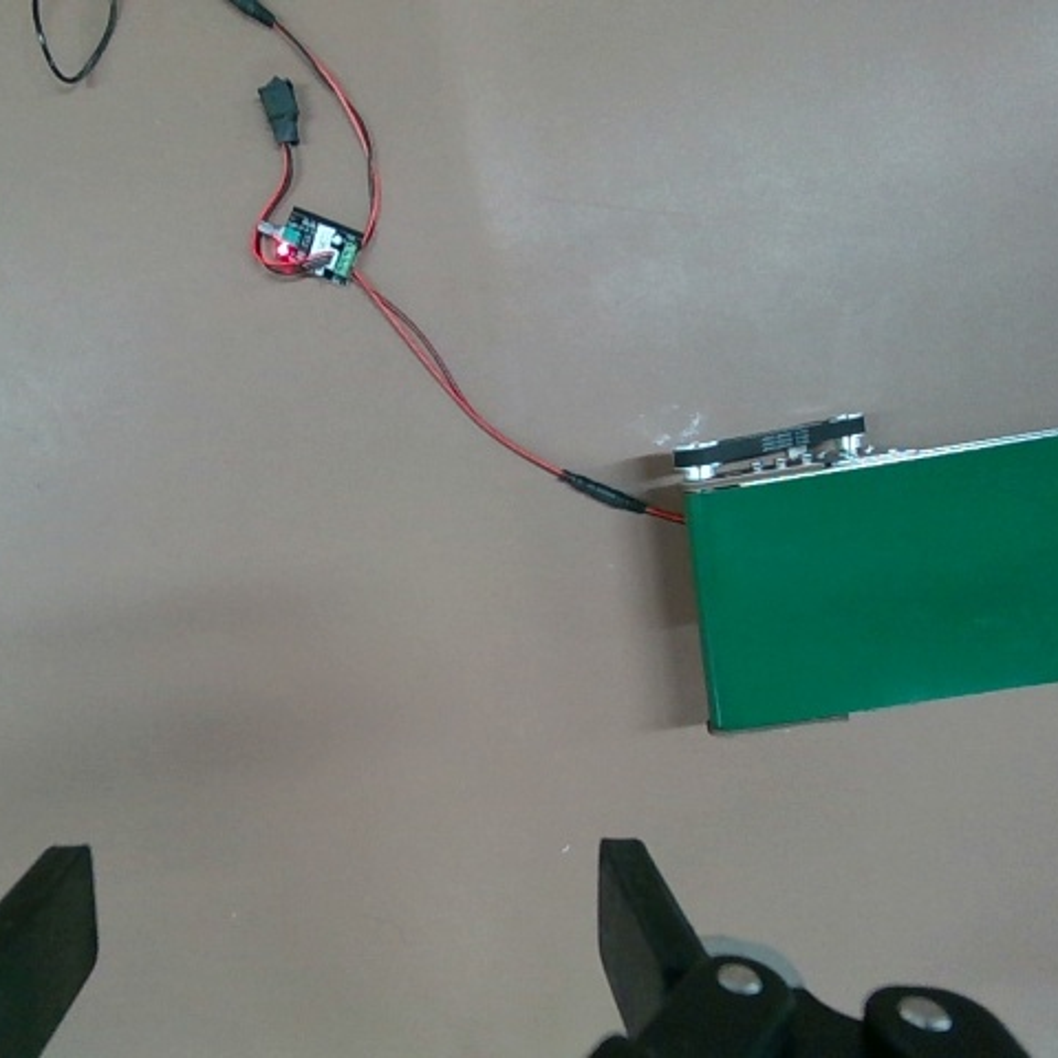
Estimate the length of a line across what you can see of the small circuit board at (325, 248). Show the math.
True span ≈ 5.1 cm
Endpoints: (282, 230), (355, 261)
Span in pixels = √((355 − 282)² + (261 − 230)²) = 79 px
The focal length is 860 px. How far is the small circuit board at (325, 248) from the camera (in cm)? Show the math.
Distance = focal length × true span / span in pixels = 860 × 5.1 / 79 = 55.5 cm
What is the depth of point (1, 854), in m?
0.63
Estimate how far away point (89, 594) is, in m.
0.60
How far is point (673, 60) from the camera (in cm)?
52.7
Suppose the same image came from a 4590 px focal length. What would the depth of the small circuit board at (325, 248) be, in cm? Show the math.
Distance = focal length × true span / span in pixels = 4590 × 5.1 / 79 = 296.3 cm
